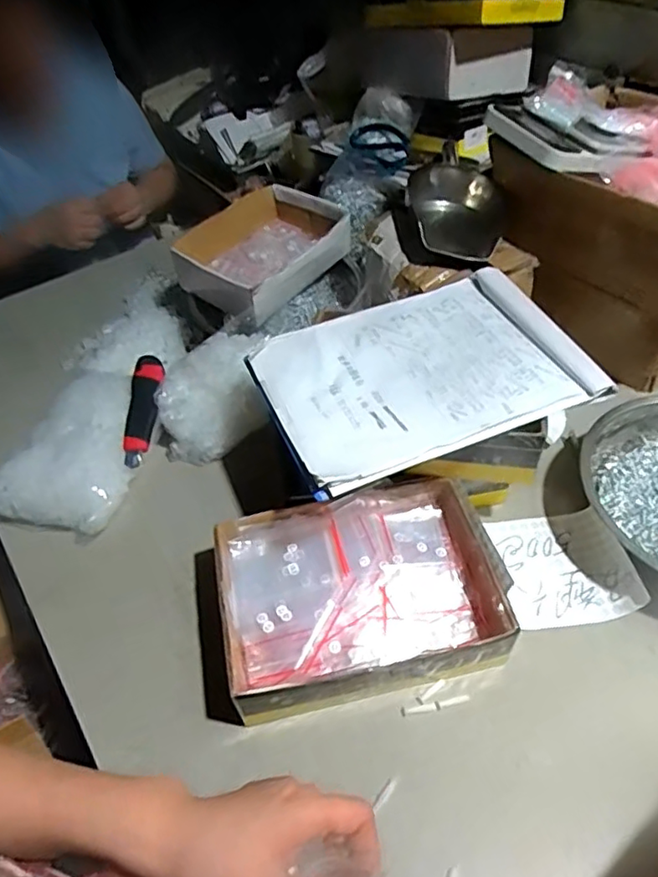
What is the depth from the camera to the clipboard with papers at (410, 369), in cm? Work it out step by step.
Edges: (282, 432), (562, 329)
True span across the view ≈ 30.0 cm
Apparent span = √((562 − 282)² + (432 − 329)²) = 298 px
Focal length ≈ 600 px
Depth = focal length × true span / apparent span = 600 × 30.0 / 298 = 60.4 cm
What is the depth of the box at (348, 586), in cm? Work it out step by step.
Edges: (222, 637), (505, 567)
True span across the view ≈ 27.8 cm
Apparent span = √((505 − 222)² + (637 − 567)²) = 292 px
Depth = focal length × true span / apparent span = 600 × 27.8 / 292 = 57.1 cm
